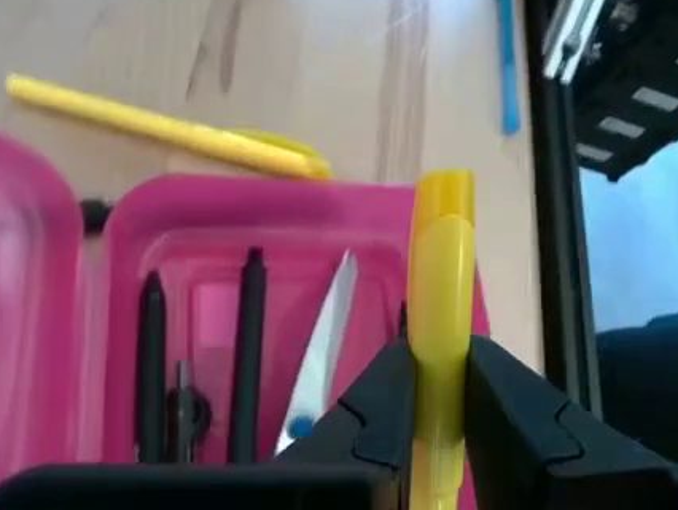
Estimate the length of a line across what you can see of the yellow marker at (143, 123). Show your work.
Physical size ≈ 13.9 cm
Edges: (7, 91), (329, 167)
Apparent size = √((329 - 7)² + (167 - 91)²) = 331 px
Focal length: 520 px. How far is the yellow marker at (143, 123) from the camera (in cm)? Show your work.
Depth = focal length · physical size / apparent size = 520 · 13.9 / 331 = 21.8 cm
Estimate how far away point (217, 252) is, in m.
0.215
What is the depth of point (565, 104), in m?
0.320
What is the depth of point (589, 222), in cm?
145.9
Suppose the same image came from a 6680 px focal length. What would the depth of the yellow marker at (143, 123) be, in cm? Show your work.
Depth = focal length · physical size / apparent size = 6680 · 13.9 / 331 = 280.5 cm
